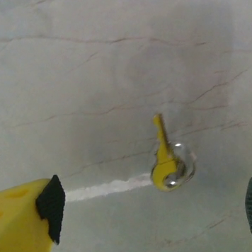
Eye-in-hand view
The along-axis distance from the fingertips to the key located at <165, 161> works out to 1.4 centimetres.
